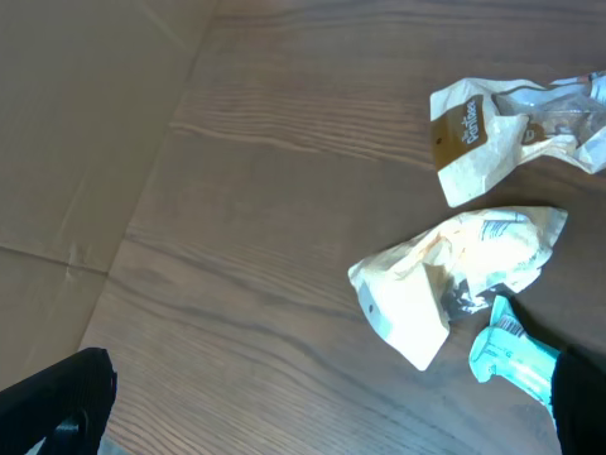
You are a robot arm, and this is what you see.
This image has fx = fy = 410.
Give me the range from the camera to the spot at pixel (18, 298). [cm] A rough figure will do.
About 54 cm.
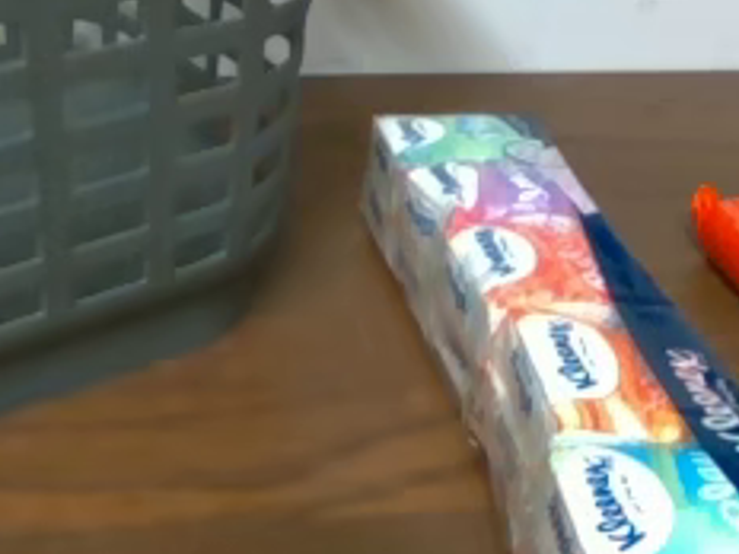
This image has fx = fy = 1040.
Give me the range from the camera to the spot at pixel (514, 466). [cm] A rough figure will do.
About 30 cm.
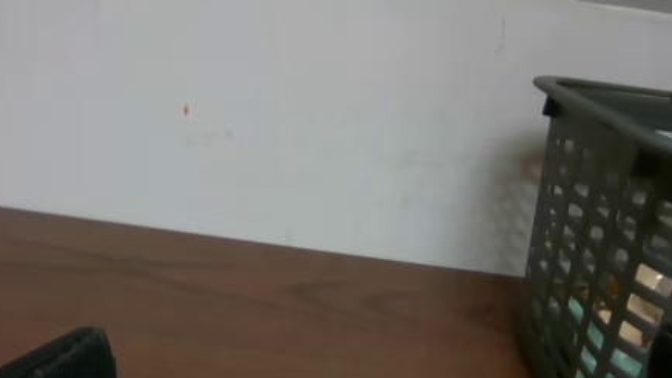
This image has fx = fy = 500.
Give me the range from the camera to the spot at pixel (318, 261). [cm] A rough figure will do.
About 65 cm.
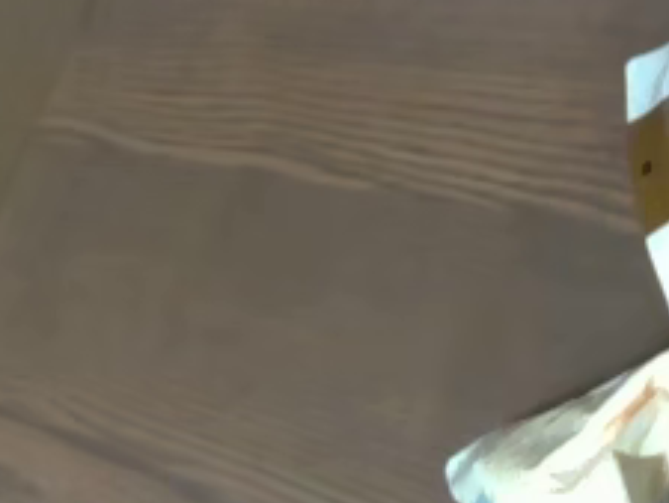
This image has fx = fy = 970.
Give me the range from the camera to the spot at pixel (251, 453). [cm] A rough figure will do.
About 53 cm.
